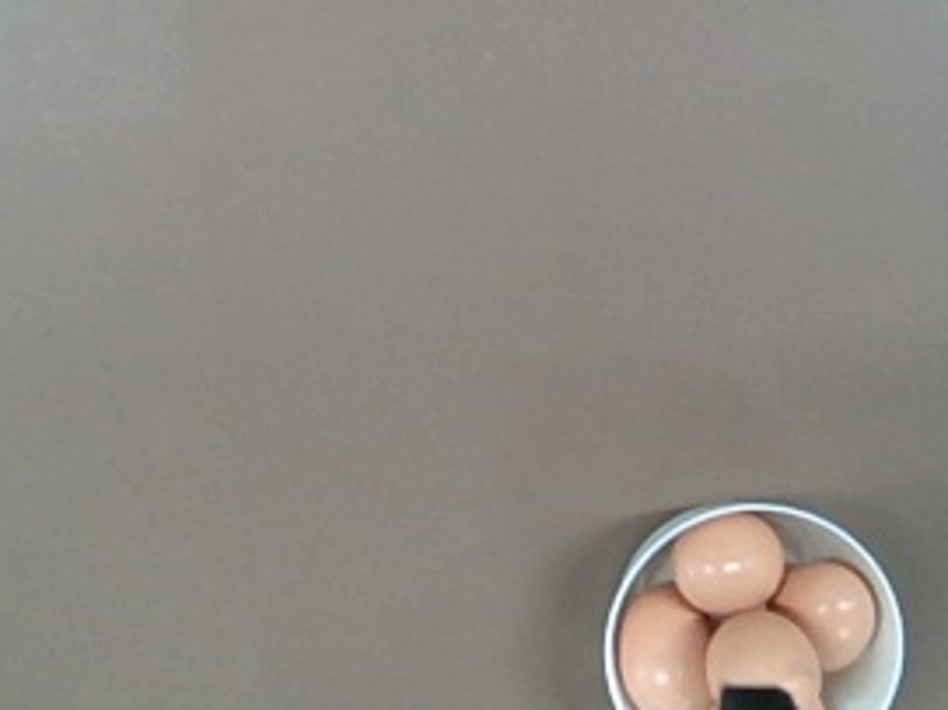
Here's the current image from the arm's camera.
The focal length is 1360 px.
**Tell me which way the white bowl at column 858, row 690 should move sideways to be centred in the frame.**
left

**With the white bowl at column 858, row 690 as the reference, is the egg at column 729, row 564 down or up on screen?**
up

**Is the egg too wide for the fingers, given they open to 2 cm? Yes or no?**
yes

